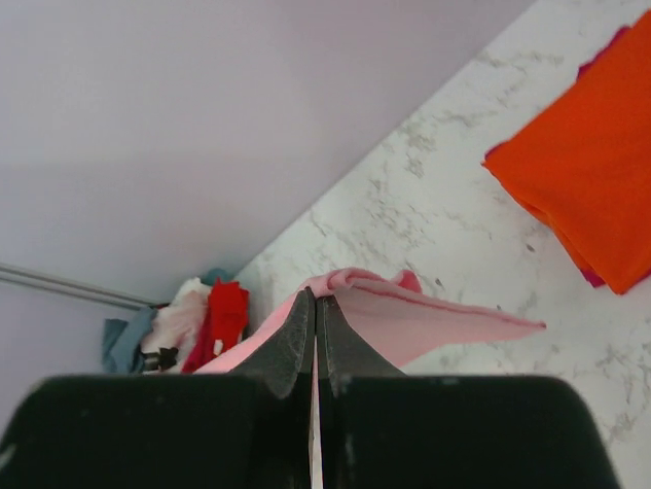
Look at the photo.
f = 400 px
Length of the straight line joining the spot at <35, 347> and the folded orange t-shirt near <585, 194>?
1) 0.626m
2) 1.018m
Answer: 2) 1.018m
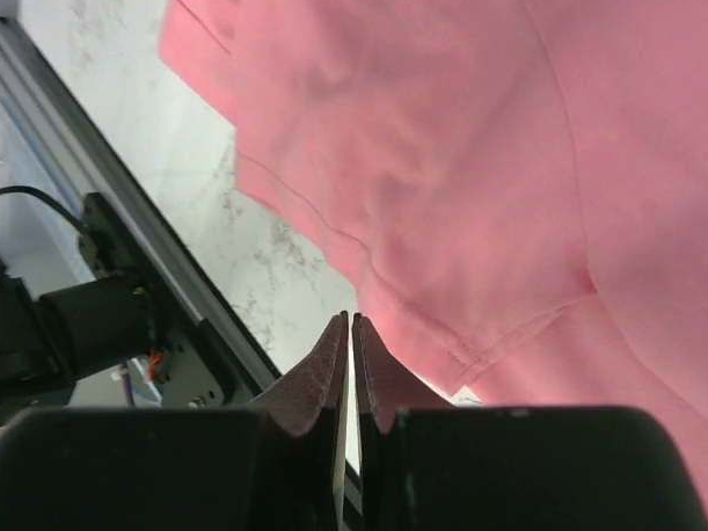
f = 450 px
Length of the straight line joining the aluminium rail near <82, 139> and the spot at <393, 283>?
1) 0.189m
2) 0.301m
Answer: 2) 0.301m
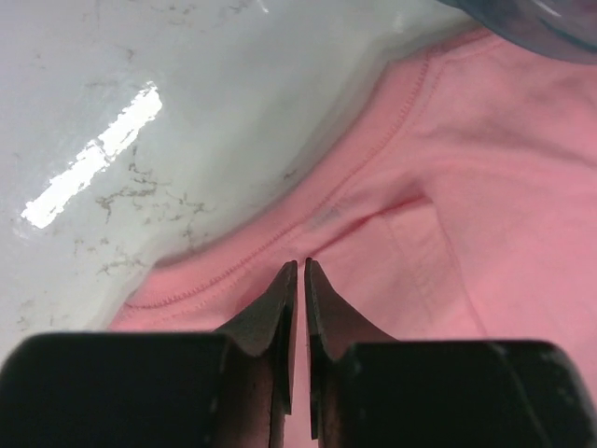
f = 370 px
Length of the straight line joining the hem near <281, 245> and the spot at <173, 39>?
1) 0.022m
2) 0.095m
3) 0.046m
Answer: 2) 0.095m
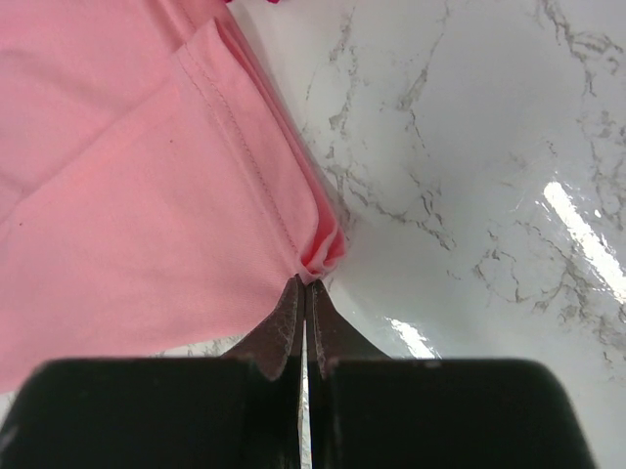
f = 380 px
Length of the straight line joining the spot at <573, 94> and the pink t-shirt near <127, 195>?
1) 0.418m
2) 0.104m
3) 0.208m
Answer: 3) 0.208m
